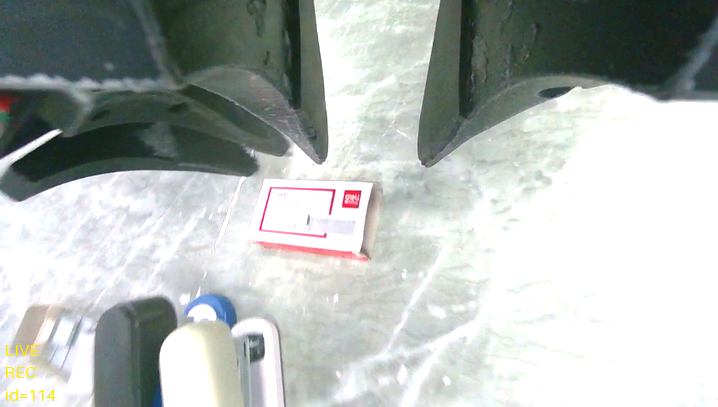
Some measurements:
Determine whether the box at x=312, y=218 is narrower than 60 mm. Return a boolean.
true

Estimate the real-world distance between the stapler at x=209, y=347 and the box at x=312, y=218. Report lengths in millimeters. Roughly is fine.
77 mm

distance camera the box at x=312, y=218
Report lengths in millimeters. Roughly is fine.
193 mm

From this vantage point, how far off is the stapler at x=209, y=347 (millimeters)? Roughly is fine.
150 mm

